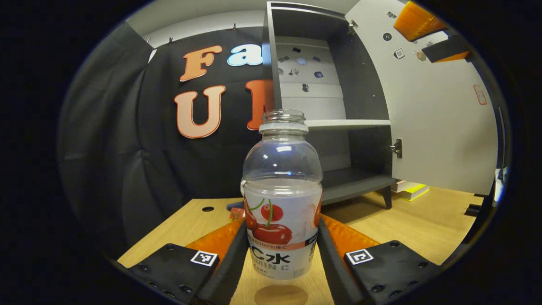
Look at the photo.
Query: Is the surface at column 314, row 125 at less than 60 centimetres from the camera?
Result: Yes
Query: Is the surface at column 344, row 169 at less than 31 centimetres from the camera?
Result: No
Query: Is the surface at column 184, row 137 at less than 100 centimetres from the camera?
Result: Yes
Query: Is the surface at column 336, row 207 at less than 70 centimetres from the camera?
Result: Yes
Query: Is the surface at column 200, row 190 at less than 38 centimetres from the camera?
Result: No
Query: Is the surface at column 153, row 144 at less than 50 centimetres from the camera?
Result: No
Query: Estimate how far from the lens the surface at column 390, row 148 is. Measure in centimetres. Round it. Say it as you would aloud.
Result: Thirty-six centimetres
